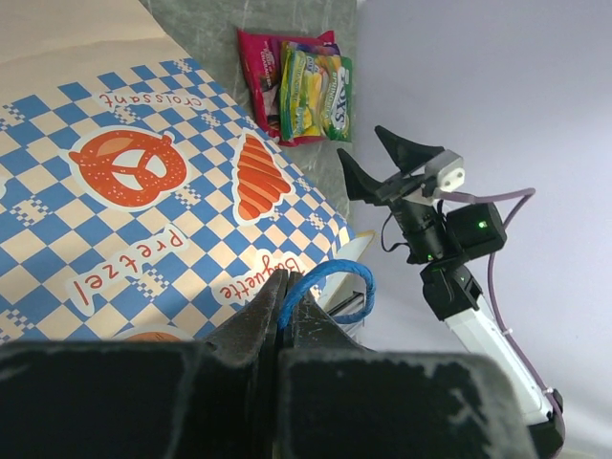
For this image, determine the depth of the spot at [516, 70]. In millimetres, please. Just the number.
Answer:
714
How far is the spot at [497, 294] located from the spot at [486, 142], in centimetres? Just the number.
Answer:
32.1
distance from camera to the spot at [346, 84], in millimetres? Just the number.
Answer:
621
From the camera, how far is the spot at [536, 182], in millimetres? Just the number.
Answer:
724
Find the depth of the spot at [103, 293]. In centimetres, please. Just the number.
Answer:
16.0
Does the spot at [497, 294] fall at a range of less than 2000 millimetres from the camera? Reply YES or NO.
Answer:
YES
